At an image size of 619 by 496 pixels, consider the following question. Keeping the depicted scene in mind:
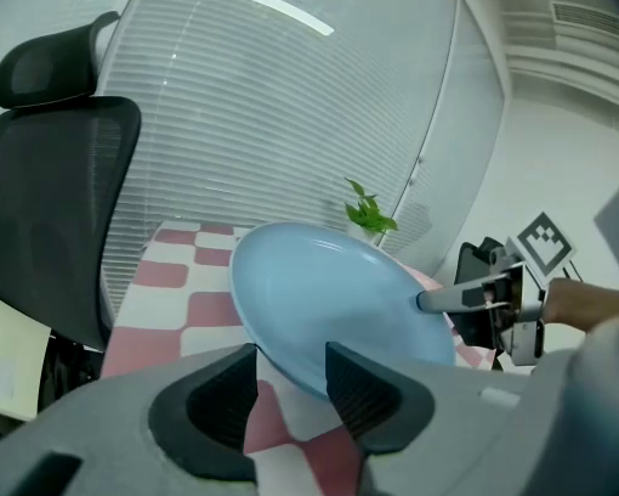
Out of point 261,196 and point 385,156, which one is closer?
point 261,196

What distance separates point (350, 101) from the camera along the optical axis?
48.5 cm

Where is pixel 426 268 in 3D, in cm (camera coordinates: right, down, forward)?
(96.5, 15.6, 138.3)

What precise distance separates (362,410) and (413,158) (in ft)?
3.032

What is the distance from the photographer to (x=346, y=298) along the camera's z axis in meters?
0.219

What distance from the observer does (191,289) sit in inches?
8.92

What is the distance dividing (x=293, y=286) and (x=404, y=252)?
3.458 feet

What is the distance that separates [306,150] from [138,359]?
0.578 meters

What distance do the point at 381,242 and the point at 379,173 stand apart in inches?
12.96

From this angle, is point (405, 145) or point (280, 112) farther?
point (405, 145)

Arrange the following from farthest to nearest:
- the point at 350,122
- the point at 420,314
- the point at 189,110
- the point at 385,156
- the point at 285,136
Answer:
the point at 385,156
the point at 350,122
the point at 285,136
the point at 189,110
the point at 420,314

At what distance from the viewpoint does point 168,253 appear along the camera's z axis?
27.5 cm

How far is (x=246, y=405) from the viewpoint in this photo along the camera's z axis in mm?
84

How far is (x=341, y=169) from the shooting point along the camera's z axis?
597mm

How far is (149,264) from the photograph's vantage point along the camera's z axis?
0.233 metres

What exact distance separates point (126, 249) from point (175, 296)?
37.2cm

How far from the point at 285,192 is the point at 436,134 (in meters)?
0.794

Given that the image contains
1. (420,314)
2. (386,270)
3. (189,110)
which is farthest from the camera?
(189,110)

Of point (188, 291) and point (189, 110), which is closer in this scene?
point (188, 291)

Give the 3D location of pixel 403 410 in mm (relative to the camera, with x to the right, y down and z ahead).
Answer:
(33, 53, 46)

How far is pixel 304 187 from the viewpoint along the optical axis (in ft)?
1.850

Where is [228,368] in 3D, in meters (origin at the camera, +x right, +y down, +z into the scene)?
(-0.037, 0.056, 0.070)

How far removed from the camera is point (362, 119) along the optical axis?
53.5 cm
